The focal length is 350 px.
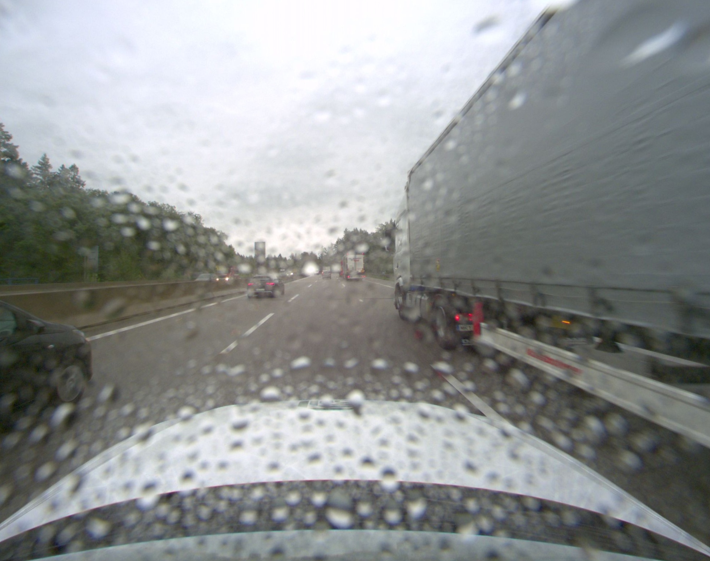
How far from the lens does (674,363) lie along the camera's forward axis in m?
2.36

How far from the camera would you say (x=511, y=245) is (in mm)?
4147

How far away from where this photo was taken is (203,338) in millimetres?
7828

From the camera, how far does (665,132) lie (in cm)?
239

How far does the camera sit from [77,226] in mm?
66617

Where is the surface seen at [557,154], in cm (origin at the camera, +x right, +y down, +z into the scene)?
(190, -119, 349)

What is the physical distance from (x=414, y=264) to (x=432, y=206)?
1.96m

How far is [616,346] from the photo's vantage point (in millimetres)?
2527

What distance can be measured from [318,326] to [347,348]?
2.90m

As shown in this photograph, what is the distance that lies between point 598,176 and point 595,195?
21 cm

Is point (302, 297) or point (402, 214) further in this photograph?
point (302, 297)

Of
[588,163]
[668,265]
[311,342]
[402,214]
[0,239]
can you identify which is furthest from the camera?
[0,239]

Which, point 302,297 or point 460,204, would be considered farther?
point 302,297

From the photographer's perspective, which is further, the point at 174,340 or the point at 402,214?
the point at 402,214

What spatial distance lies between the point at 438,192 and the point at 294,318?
6274mm

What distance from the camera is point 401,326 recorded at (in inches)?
373

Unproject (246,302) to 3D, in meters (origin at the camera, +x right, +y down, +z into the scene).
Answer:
(-5.75, 1.12, 17.88)

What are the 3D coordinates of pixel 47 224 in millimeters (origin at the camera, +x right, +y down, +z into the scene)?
(-51090, -9111, 53243)

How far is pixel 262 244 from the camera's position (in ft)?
126

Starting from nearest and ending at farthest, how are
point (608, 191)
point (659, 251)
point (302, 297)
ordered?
point (659, 251) < point (608, 191) < point (302, 297)

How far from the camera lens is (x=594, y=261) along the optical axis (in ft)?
9.27

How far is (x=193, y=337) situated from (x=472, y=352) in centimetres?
610

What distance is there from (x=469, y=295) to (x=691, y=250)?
3.49 meters
